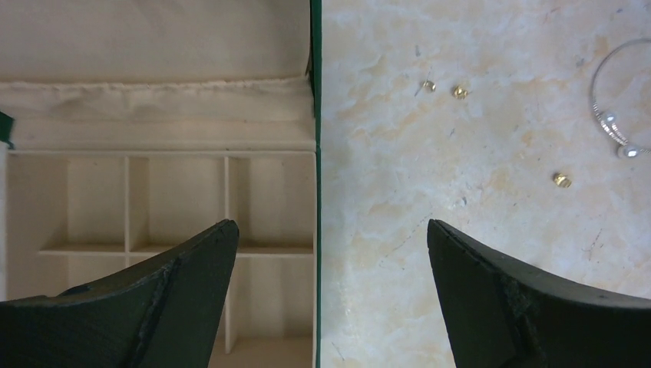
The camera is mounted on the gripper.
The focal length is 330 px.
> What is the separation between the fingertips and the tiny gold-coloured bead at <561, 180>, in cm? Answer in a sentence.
The straight-line distance between the gripper tips and the tiny gold-coloured bead at <561, 180> is 26.8 centimeters.
